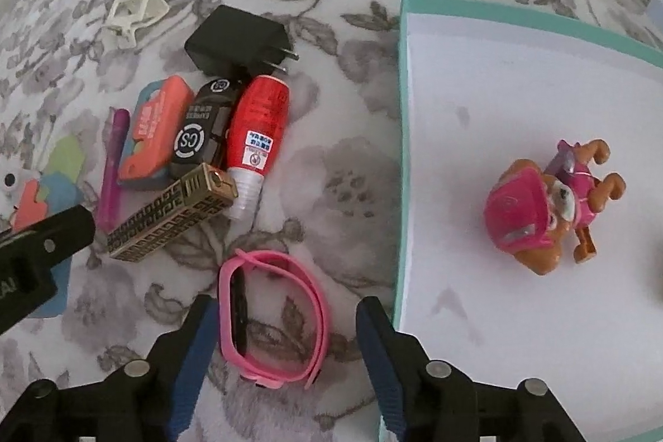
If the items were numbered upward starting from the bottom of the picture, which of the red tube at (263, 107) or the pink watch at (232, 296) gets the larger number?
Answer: the red tube
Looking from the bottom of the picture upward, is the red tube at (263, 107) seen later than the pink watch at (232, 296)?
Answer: yes
